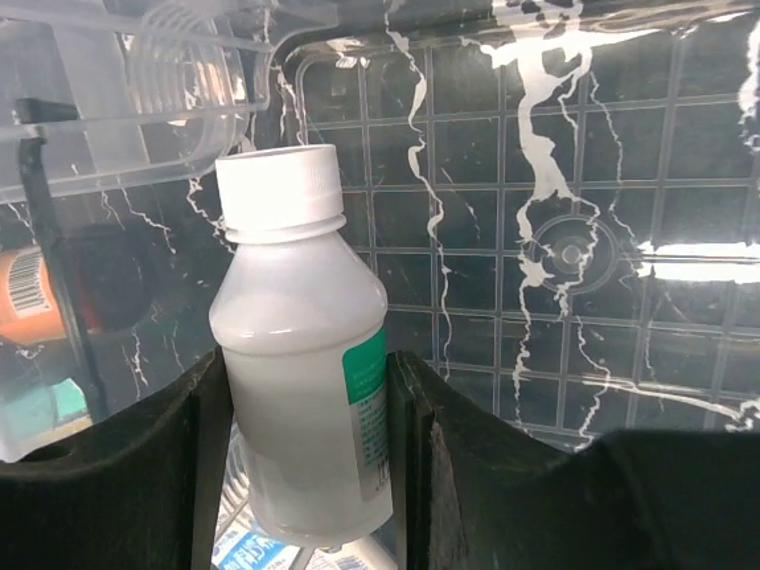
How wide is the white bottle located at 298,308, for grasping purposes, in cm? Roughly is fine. 4
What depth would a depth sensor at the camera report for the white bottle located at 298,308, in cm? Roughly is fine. 12
